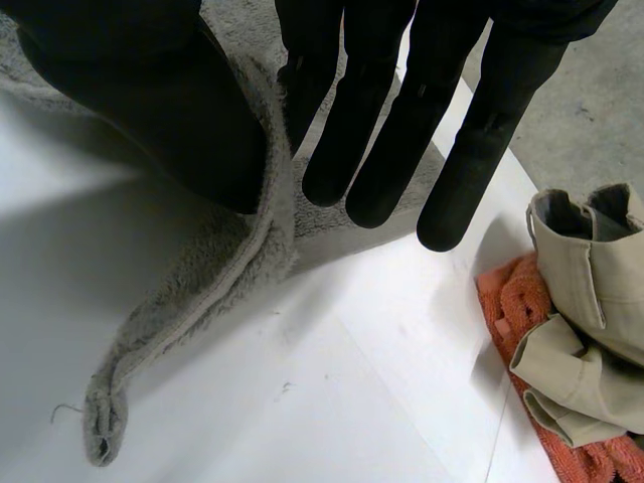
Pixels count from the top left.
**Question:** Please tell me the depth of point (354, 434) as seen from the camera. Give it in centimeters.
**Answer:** 19.1 cm

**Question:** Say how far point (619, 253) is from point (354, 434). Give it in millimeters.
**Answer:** 175 mm

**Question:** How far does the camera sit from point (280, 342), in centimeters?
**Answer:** 18.6 cm

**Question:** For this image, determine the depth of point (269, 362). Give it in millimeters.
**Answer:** 177 mm

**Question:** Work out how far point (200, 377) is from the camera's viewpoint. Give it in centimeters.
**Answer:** 15.5 cm

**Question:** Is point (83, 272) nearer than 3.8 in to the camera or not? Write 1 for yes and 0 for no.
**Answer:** 0

